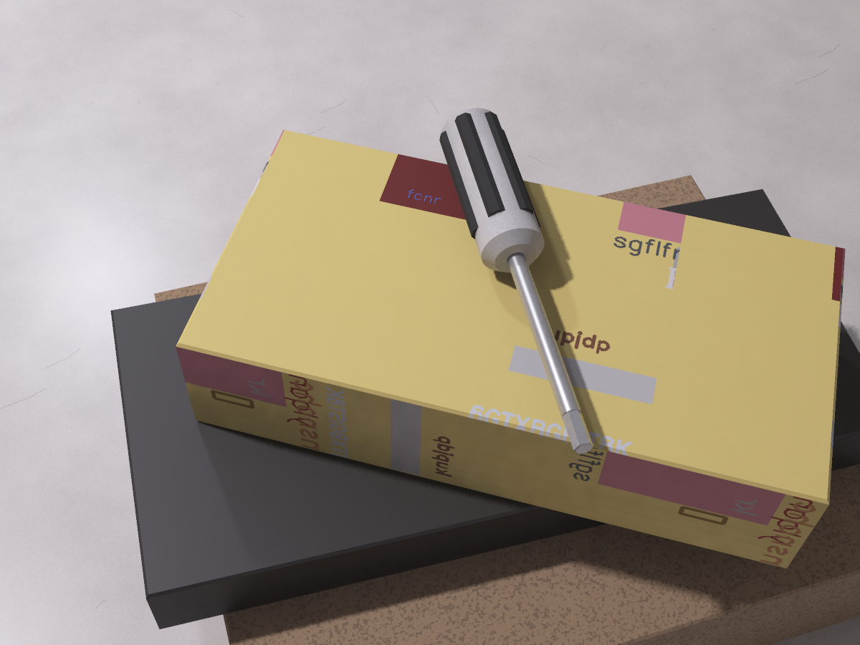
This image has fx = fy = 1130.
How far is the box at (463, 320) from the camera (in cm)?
30.5
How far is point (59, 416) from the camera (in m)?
0.413
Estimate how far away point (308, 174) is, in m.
0.338
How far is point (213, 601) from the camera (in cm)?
31.2
